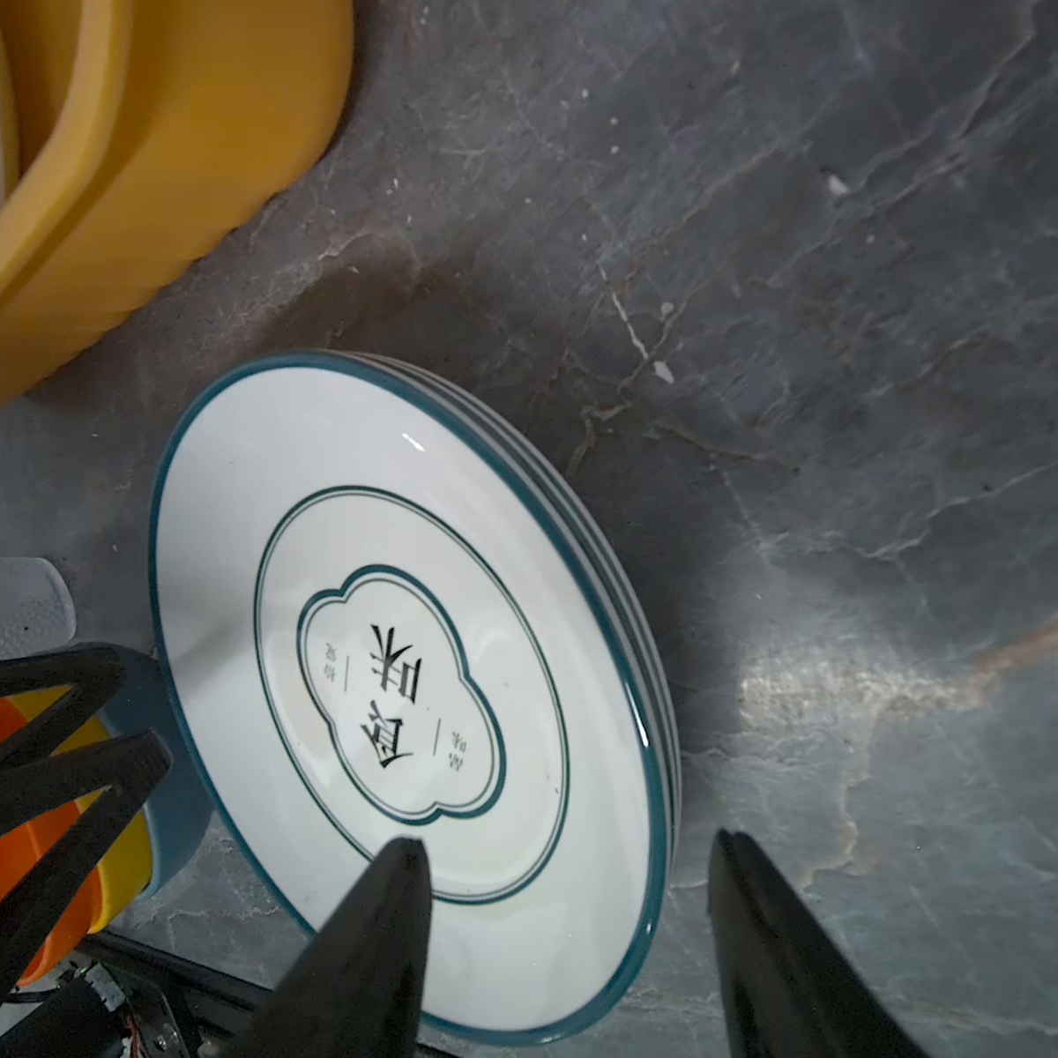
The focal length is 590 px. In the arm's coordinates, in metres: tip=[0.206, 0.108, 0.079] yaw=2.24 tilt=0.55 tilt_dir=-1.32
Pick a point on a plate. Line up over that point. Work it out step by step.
Plate: pixel (400, 663)
Where the gripper would land: (647, 735)
Error right in the picture ≈ -0.091 m
Error up in the picture ≈ -0.016 m, after correcting for the viewing angle (in raw pixels, the point is above the landing spot)
Picture right, in the arm's axes = (cos(yaw), sin(yaw)) = (cos(2.24), sin(2.24)) = (-0.620, 0.784)
Picture up, in the arm's axes = (-sin(yaw), cos(yaw)) = (-0.784, -0.620)
Move = error right × picture right + error up × picture up = -0.091 × (-0.620, 0.784) + (-0.016) × (-0.784, -0.620) = (0.069, -0.061) m
Target = tip + move = (0.206, 0.108) + (0.069, -0.061) = (0.275, 0.047) m
Distance to move = √(0.069² + (-0.061)²) = 0.092 m
Lined up before moving (within 0.02 m)? 0.092 ≥ 0.02, so no
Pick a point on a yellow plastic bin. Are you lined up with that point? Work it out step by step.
Yellow plastic bin: pixel (176, 100)
Where the gripper would land: (647, 735)
Error right in the picture ≈ -0.095 m
Error up in the picture ≈ 0.120 m
Picture right, in the arm's axes = (cos(yaw), sin(yaw)) = (cos(2.24), sin(2.24)) = (-0.620, 0.784)
Picture up, in the arm's axes = (-sin(yaw), cos(yaw)) = (-0.784, -0.620)
Move = error right × picture right + error up × picture up = -0.095 × (-0.620, 0.784) + 0.120 × (-0.784, -0.620) = (-0.035, -0.149) m
Target = tip + move = (0.206, 0.108) + (-0.035, -0.149) = (0.171, -0.041) m
Distance to move = √((-0.035)² + (-0.149)²) = 0.153 m
Lined up (within 0.02 m)? 0.153 ≥ 0.02, so no
